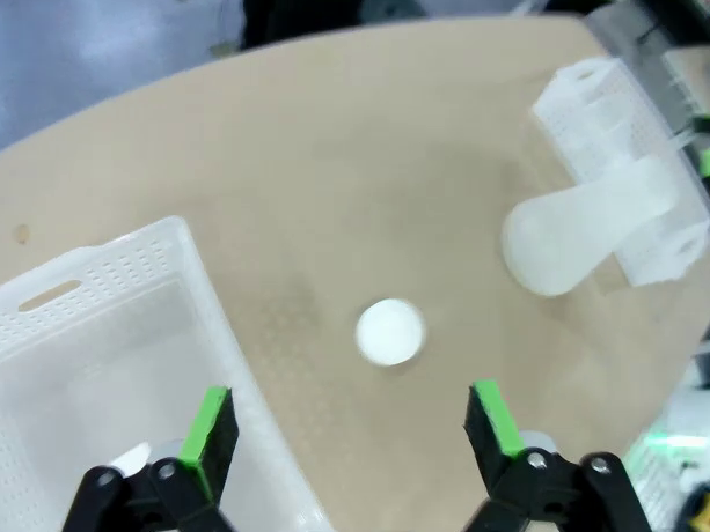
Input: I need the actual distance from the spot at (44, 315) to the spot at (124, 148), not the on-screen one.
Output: approx. 16.6 centimeters
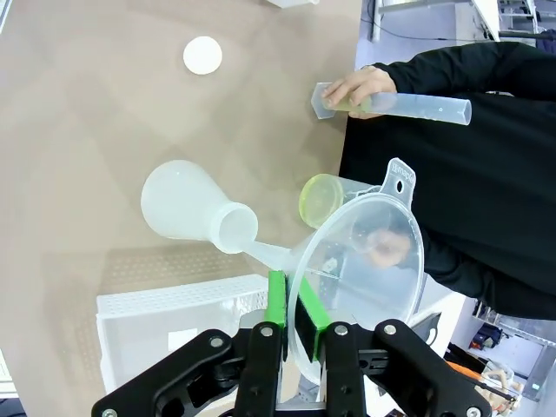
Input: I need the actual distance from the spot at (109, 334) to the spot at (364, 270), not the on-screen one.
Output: approx. 38.1 centimeters
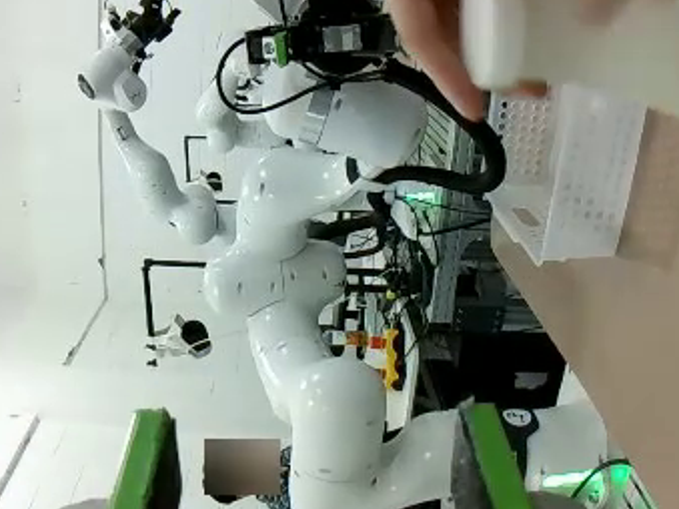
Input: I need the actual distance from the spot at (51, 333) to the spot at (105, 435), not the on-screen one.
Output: approx. 105.5 centimeters
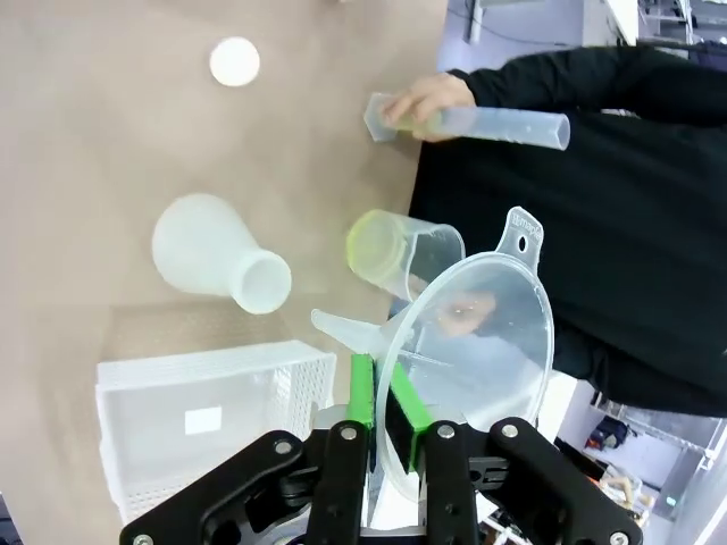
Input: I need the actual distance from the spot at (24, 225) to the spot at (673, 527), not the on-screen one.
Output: approx. 657.5 centimeters
